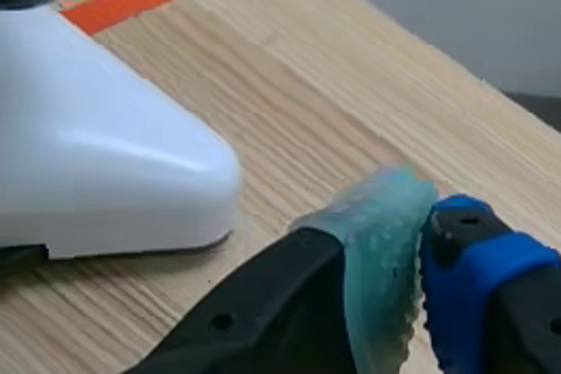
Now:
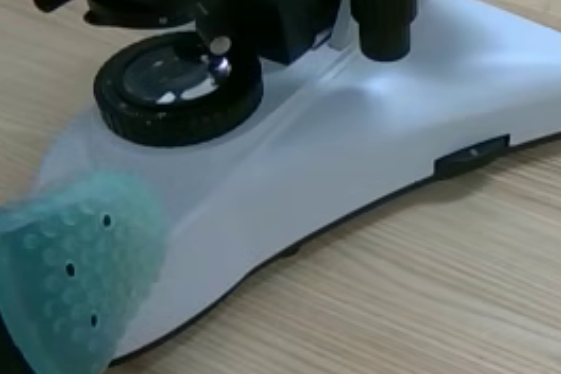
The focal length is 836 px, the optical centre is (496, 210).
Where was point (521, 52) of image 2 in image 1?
[91, 127]
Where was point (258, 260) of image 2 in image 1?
out of view
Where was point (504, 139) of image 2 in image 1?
[36, 249]
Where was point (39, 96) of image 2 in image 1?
out of view
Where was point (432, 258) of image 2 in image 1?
out of view
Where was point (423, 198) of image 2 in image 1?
out of view
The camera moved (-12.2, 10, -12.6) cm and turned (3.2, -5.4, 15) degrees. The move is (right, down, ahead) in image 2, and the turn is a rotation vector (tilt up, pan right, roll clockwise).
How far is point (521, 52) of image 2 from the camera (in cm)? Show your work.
Match in image 1: (91, 127)
Lens distortion: small
Corrected for the turn = (91, 127) rotated by (-3.2, 5.4, -15) degrees = (182, 269)
Shift in x = 182 - 521 = -339 px
Pixels from centre = 182 - 496 = -314 px
Depth = (focal length · move right - pixels from centre · move ahead) / shift = (836 · (-12.2) - (-314) · (-12.6)) / (-339) = (-10199.2 - 3956.4) / (-339) = -14155.6 / (-339) = 41.8 cm
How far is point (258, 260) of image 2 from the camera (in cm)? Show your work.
Match in image 1: out of view, so can't triangulate
Estimated depth ≈ 34.6 cm
